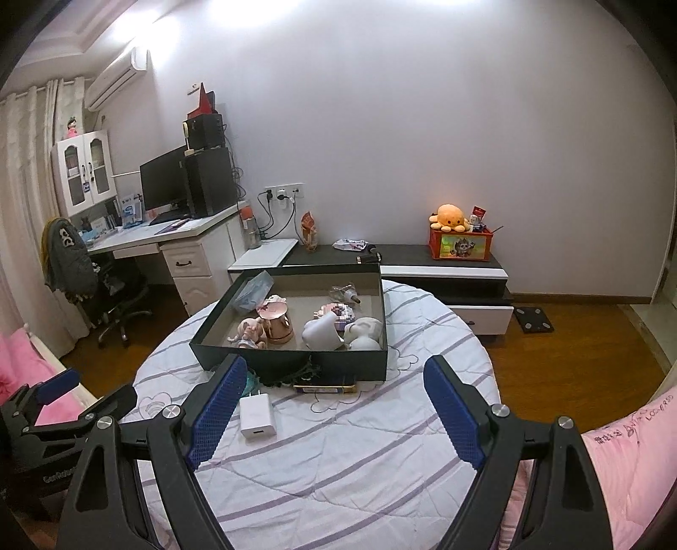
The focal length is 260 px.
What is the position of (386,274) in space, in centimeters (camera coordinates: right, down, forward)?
(25.1, -7.4, 121.6)

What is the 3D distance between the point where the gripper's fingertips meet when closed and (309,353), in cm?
18.6

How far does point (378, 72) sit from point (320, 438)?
1.555 m

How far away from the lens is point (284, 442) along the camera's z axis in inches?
10.09

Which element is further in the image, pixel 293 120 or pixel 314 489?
pixel 293 120

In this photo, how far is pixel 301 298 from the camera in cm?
51.4

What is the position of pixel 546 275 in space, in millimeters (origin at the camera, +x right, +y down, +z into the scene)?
(1493, -101, 1382)

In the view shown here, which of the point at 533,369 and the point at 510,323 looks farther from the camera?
the point at 510,323

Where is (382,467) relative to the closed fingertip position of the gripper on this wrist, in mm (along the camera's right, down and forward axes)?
(49, 145, 90)

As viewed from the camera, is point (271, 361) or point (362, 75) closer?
point (271, 361)

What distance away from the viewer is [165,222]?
1.429 m

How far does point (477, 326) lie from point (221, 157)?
1.692 meters

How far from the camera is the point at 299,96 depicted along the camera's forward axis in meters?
1.159

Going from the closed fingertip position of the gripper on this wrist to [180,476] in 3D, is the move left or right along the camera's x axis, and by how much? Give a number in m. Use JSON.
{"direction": "left", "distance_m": 0.039}

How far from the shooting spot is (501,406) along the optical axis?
0.224 feet

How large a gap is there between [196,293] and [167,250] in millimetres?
291

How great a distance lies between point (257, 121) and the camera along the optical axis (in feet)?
4.149

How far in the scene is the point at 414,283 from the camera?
48.41 inches

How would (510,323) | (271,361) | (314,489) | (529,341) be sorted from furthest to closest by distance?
1. (510,323)
2. (529,341)
3. (271,361)
4. (314,489)

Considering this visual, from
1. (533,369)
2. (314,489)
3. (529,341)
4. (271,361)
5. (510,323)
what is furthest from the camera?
(510,323)

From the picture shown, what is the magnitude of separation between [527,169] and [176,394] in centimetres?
180.1

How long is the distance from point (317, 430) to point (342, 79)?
153.4cm

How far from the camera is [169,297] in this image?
2019mm

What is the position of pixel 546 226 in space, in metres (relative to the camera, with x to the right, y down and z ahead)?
(1.373, -0.406, 1.229)

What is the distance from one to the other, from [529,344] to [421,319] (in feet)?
4.138

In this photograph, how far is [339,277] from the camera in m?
0.512

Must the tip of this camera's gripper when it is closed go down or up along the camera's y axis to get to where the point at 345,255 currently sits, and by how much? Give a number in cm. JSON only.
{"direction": "up", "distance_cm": 22.2}
